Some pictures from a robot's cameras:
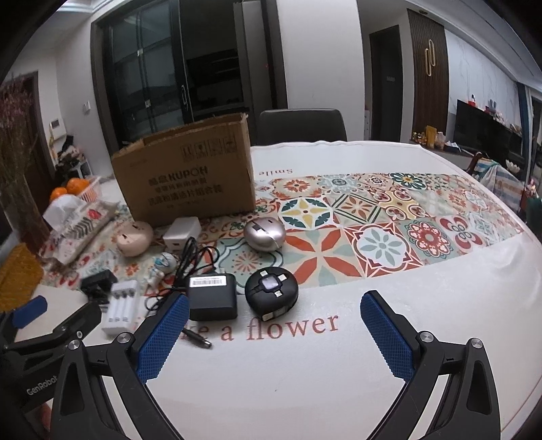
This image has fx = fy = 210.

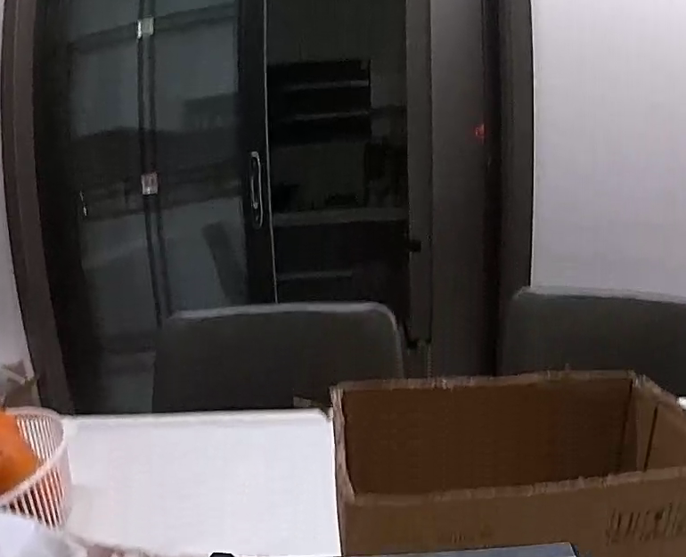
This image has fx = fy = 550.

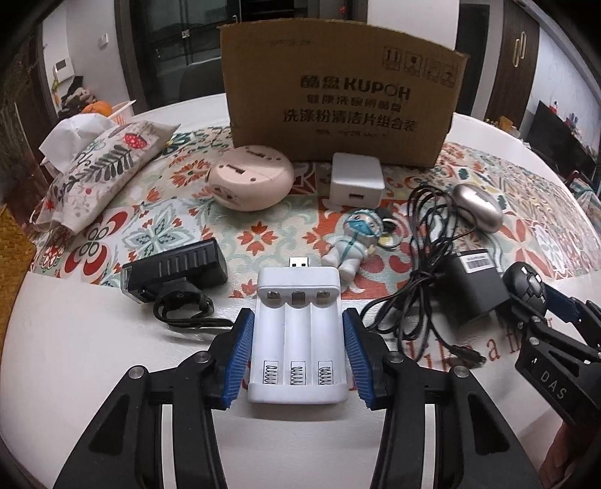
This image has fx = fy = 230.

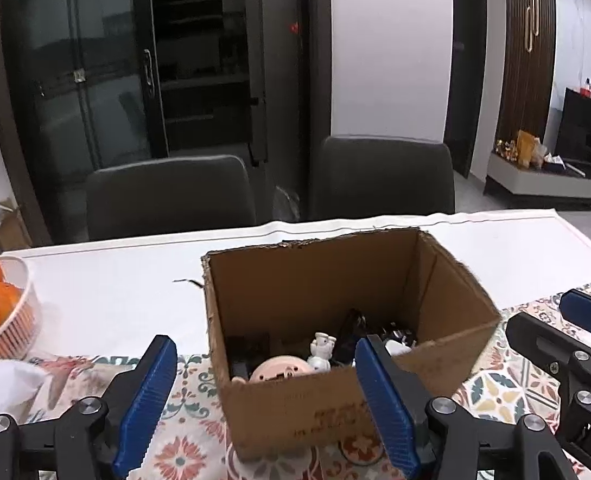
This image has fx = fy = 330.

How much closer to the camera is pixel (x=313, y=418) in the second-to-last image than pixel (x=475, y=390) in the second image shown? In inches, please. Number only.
10.6
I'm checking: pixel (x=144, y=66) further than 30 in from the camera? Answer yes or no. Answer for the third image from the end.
yes
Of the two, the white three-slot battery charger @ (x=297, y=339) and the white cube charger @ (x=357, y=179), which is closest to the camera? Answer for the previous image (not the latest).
white three-slot battery charger
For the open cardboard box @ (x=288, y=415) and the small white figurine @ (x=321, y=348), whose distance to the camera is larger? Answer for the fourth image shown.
small white figurine
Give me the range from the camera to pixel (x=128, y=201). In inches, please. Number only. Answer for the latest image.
24.8
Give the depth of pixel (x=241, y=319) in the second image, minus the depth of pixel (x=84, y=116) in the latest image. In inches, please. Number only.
-17.3
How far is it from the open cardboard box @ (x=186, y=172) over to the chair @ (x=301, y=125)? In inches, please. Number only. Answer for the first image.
25.9
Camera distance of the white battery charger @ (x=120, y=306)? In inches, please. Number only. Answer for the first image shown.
7.8
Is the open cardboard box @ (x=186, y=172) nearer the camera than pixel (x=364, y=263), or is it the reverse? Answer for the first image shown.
pixel (x=364, y=263)
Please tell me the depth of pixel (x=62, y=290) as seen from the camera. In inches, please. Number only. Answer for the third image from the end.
64.8
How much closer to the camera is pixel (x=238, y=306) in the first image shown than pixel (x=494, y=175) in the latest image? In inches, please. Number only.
85.3
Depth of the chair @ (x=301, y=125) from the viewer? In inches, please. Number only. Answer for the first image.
30.7
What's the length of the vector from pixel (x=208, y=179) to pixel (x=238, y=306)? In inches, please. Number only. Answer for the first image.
7.4
